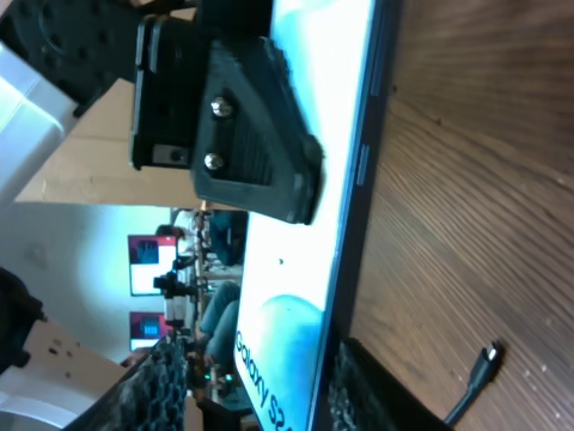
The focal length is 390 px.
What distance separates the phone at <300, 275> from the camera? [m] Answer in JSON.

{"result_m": 0.107}

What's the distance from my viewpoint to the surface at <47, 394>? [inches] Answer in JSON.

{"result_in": 11.6}

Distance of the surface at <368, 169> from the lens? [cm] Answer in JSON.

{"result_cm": 9.0}

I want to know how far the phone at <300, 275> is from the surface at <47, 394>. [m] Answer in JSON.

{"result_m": 0.296}

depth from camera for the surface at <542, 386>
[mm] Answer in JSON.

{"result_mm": 186}

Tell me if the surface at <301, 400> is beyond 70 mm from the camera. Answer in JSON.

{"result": true}

